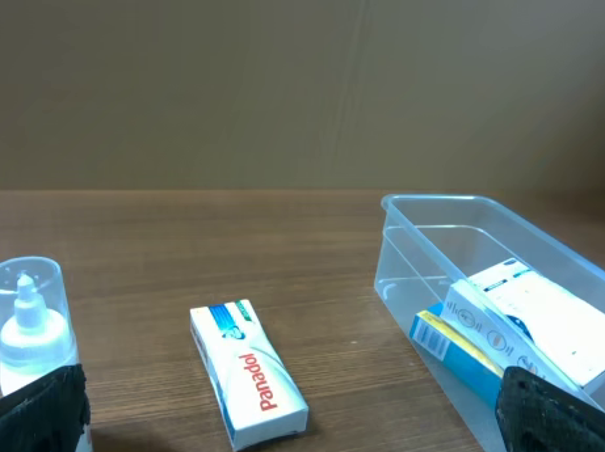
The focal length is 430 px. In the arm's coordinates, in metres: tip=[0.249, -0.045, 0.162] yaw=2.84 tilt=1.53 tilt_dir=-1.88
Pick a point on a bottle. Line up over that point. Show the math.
Bottle: at (24, 292)
Going straight down, the gripper lands: below the picture
Error right in the picture ≈ -0.113 m
Error up in the picture ≈ 0.081 m
Picture right, in the arm's axes = (cos(yaw), sin(yaw)) = (cos(2.84), sin(2.84)) = (-0.955, 0.297)
Picture up, in the arm's axes = (-sin(yaw), cos(yaw)) = (-0.297, -0.955)
Move = error right * picture right + error up * picture up = -0.113 * (-0.955, 0.297) + 0.081 * (-0.297, -0.955) = (0.084, -0.111) m
Goal = tip + move = (0.249, -0.045) + (0.084, -0.111) = (0.333, -0.156) m
Length of the move = sqrt(0.084^2 + (-0.111)^2) = 0.139 m
Already lined up (within 0.02 m)? 0.139 >= 0.02, so no
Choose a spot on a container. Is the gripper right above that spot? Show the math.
Container: at (453, 233)
Going straight down, the gripper lands: below the picture
Error right in the picture ≈ 0.172 m
Error up in the picture ≈ 0.320 m
Picture right, in the arm's axes = (cos(yaw), sin(yaw)) = (cos(2.84), sin(2.84)) = (-0.955, 0.297)
Picture up, in the arm's axes = (-sin(yaw), cos(yaw)) = (-0.297, -0.955)
Move = error right * picture right + error up * picture up = 0.172 * (-0.955, 0.297) + 0.320 * (-0.297, -0.955) = (-0.259, -0.255) m
Goal = tip + move = (0.249, -0.045) + (-0.259, -0.255) = (-0.010, -0.300) m
Length of the move = sqrt((-0.259)^2 + (-0.255)^2) = 0.363 m
Lined up (within 0.02 m)? 0.363 >= 0.02, so no
